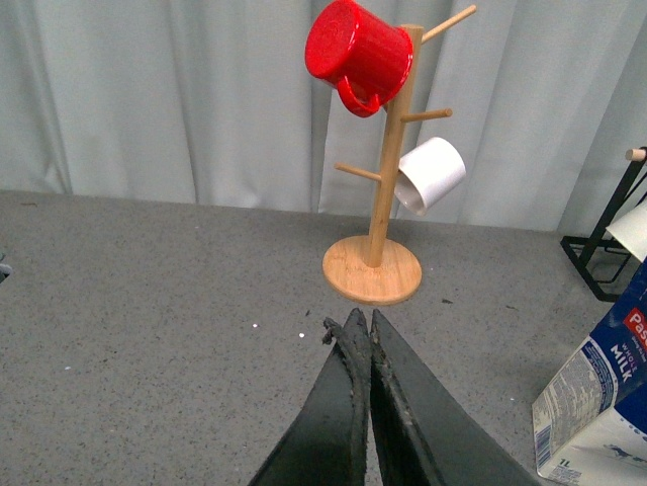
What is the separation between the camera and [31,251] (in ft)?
1.75

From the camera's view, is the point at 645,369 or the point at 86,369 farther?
the point at 86,369

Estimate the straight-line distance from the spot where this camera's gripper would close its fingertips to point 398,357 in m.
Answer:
0.02

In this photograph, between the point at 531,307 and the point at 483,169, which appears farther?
the point at 483,169

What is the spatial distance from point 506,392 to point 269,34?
0.49 metres

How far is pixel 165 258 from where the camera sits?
0.54 meters

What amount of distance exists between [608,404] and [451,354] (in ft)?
0.55

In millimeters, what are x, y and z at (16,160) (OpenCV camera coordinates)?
(-479, -139, 626)

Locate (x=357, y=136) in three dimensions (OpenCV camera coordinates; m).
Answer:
(0.048, -0.156, 0.559)

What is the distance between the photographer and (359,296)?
1.597 feet

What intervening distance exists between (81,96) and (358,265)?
45.2 centimetres

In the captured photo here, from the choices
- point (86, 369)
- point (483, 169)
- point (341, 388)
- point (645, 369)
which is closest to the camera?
point (341, 388)

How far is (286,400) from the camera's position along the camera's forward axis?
0.38m

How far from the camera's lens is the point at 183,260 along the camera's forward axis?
1.756 ft

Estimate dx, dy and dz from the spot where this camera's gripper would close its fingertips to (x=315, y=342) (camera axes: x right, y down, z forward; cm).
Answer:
(-1.8, 8.2, 33.6)

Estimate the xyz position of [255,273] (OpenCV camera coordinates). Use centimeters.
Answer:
(-8.7, 3.1, 52.3)

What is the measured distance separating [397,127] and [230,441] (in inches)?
13.28

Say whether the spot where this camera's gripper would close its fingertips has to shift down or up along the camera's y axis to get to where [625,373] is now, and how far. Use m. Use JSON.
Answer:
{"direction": "down", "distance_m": 0.067}

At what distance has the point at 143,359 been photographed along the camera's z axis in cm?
40.5

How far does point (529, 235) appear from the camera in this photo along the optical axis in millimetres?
645

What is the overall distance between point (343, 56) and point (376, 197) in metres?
0.18

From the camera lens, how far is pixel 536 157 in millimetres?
585

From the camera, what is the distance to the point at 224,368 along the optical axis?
0.40m

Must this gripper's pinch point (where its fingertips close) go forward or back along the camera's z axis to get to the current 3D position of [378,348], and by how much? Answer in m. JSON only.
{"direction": "back", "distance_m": 0.019}

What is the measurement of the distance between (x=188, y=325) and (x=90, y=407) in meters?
0.12

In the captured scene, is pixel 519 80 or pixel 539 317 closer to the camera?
pixel 539 317

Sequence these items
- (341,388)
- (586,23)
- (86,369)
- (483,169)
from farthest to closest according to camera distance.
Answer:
(483,169)
(586,23)
(86,369)
(341,388)
